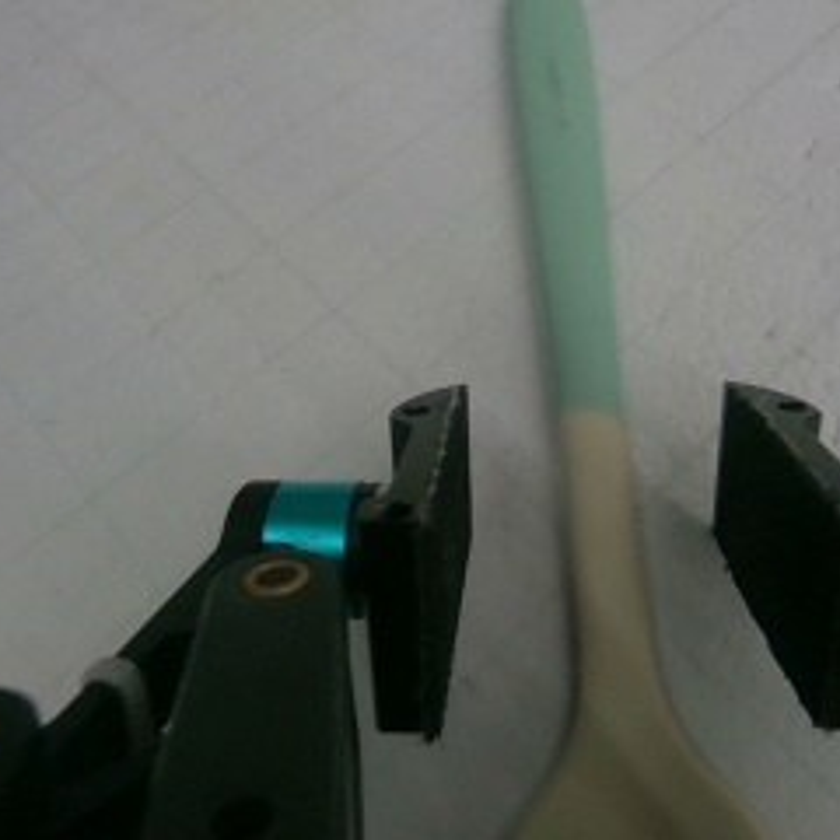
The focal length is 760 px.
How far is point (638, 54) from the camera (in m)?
0.151
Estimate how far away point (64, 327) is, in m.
0.130
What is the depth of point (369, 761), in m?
0.100
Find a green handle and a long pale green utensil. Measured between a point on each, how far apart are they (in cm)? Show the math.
Green handle: pixel (565, 82), depth ≈ 14.8 cm
Long pale green utensil: pixel (635, 789), depth ≈ 9.6 cm
Gap in the image plane ≈ 11.3 cm
Depth gap = 14.8 − 9.6 = 5.2 cm
Total distance = √(gap in the image plane² + depth gap²) = √(11.3² + 5.2²) = 12.4 cm
